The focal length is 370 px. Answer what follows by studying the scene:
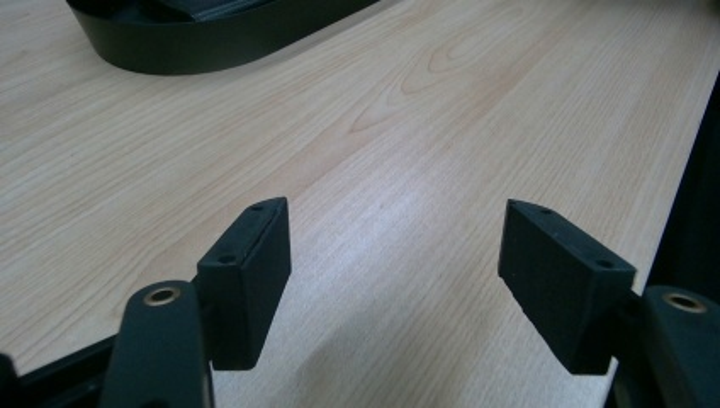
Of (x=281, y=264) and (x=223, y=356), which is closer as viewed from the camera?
(x=223, y=356)

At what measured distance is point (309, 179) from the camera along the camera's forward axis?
0.553 ft

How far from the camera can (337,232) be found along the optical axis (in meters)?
0.15

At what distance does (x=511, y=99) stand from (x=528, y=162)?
0.05m

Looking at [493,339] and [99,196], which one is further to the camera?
[99,196]

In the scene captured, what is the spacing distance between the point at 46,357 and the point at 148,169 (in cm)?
8.6

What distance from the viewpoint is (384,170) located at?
17.2cm

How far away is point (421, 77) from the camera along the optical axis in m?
0.23

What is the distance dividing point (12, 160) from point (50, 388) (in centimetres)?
17.7

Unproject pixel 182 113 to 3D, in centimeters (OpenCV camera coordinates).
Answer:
(-9.7, -5.0, 20.1)

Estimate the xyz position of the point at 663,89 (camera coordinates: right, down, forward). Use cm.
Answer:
(18.0, -6.8, 21.7)

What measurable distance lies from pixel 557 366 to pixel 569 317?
0.189 ft

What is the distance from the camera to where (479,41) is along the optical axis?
0.26 metres

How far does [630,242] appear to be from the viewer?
0.481ft

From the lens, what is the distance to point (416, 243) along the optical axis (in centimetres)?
14.6

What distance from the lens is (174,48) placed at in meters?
0.21
